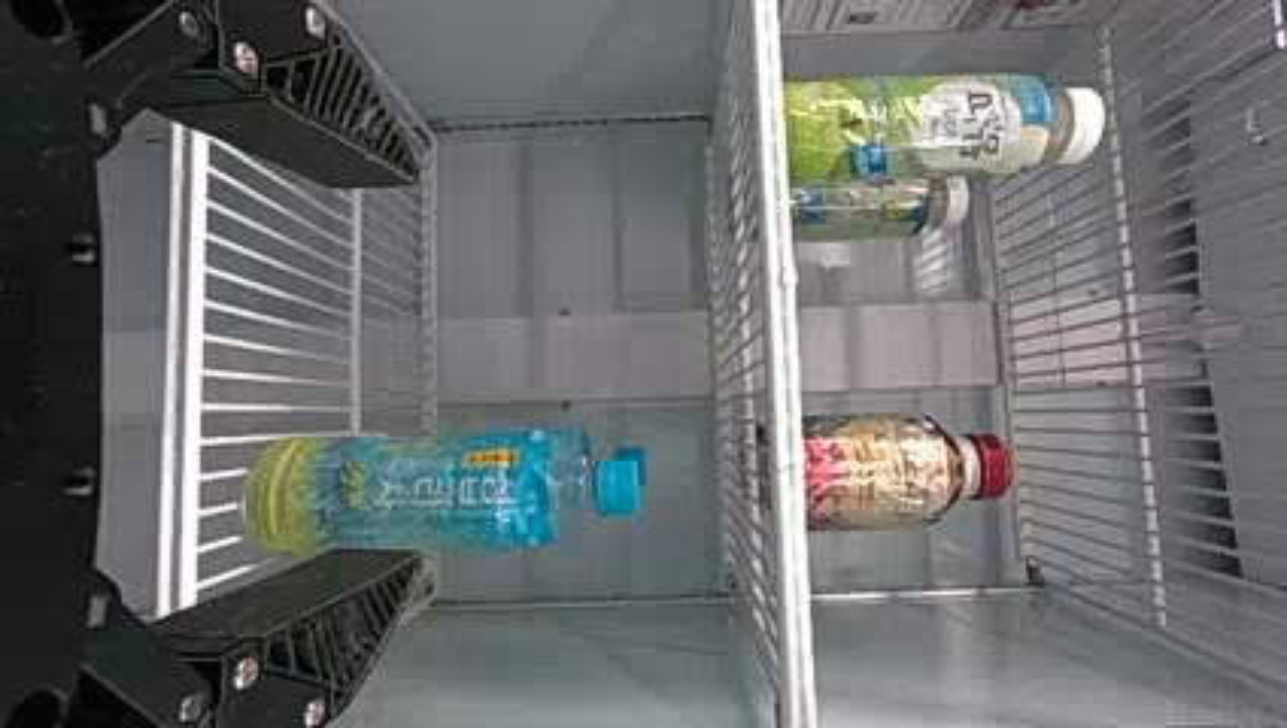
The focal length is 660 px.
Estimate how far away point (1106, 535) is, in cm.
58.9
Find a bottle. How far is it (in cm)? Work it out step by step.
Location: (465, 492)
Edges: (243, 499), (640, 483)
Size in pixels = sqrt((640 - 243)^2 + (499 - 483)^2) = 397 px
Actual size: about 21.0 cm
Distance from the camera = focal length * actual size / size in pixels = 660 * 21.0 / 397 = 34.9 cm
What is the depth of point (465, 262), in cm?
66.9
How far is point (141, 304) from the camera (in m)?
0.669
